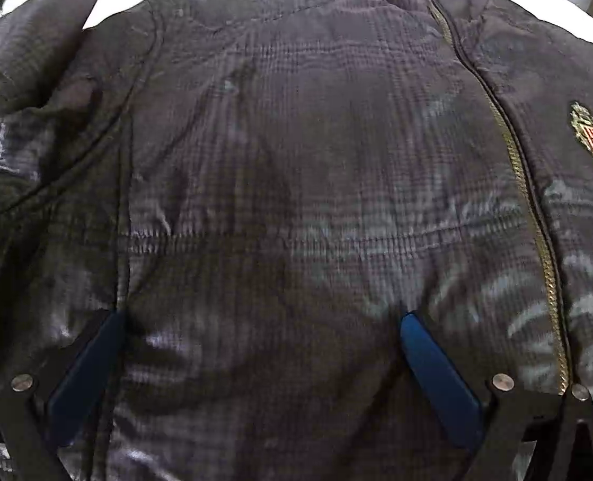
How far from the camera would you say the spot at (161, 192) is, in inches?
4.6 inches
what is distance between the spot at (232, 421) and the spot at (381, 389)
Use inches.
1.9 inches
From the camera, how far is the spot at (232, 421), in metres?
0.086 metres
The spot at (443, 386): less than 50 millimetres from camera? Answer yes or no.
no
